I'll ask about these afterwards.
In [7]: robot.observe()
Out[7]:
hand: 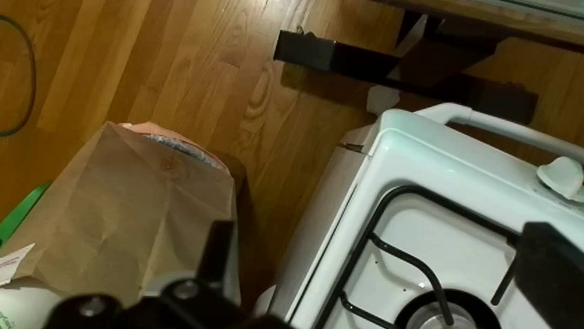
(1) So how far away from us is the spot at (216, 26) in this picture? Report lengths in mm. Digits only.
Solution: 1419
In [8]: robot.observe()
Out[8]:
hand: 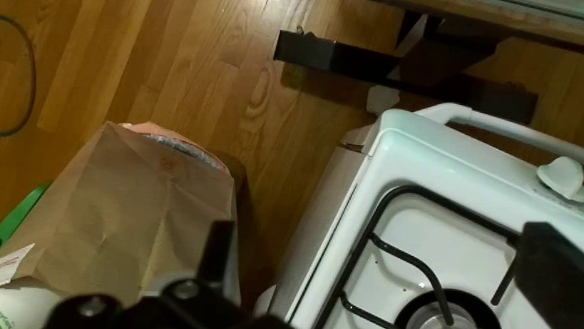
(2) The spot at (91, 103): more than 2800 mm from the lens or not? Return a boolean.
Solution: false
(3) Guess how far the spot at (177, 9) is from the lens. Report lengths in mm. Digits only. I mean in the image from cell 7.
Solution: 1426
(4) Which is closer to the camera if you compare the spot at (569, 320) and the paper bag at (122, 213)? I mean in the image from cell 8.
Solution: spot at (569, 320)
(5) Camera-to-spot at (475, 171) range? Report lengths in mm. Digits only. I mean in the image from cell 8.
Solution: 457
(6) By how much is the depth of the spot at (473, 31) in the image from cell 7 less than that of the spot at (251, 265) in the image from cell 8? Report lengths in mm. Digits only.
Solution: 719
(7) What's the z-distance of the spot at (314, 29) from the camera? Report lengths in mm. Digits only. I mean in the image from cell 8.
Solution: 1392
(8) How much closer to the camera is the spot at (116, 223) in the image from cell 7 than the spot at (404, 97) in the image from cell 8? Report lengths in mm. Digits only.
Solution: 705
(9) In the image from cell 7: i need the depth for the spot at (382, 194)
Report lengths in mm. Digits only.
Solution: 454
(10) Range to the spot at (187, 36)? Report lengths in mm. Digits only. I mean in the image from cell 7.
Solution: 1427
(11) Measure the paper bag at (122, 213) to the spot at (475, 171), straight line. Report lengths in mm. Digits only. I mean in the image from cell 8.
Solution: 402
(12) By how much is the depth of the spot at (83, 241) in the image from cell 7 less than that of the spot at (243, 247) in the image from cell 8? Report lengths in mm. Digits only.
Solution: 891
